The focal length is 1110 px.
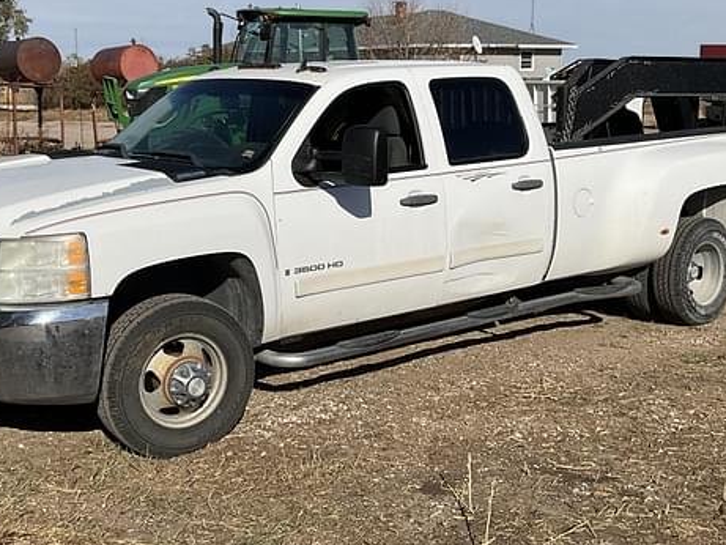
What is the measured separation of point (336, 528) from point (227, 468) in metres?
0.83

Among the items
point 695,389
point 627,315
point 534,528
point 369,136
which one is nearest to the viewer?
point 534,528

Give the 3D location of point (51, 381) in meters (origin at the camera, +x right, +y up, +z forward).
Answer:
(-1.39, -0.49, 4.94)

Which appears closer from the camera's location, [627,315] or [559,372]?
[559,372]

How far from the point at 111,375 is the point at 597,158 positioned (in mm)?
3539

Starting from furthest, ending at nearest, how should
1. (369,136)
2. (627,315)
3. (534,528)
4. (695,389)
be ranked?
(627,315) > (695,389) > (369,136) > (534,528)

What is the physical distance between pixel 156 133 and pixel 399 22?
27533mm

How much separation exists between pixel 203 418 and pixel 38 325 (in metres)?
1.00

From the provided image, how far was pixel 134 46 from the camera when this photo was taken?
73.9ft

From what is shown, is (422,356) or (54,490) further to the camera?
(422,356)

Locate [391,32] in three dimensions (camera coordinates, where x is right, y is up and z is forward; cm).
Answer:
(85, 723, 3329)

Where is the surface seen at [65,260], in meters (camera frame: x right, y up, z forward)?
(-1.31, 0.05, 4.87)

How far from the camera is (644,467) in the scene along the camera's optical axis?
5359 millimetres

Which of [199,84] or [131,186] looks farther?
[199,84]

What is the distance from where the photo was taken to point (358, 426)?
19.3 ft

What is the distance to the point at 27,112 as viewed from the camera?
43.2 m

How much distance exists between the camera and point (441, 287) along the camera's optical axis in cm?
634

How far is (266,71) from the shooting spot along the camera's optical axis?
21.2 ft

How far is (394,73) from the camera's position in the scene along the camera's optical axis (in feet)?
20.7

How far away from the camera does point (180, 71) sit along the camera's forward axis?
18.1 meters

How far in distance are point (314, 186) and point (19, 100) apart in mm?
47109

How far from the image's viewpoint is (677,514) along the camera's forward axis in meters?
4.79

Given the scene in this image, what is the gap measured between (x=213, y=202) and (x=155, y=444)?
46.9 inches
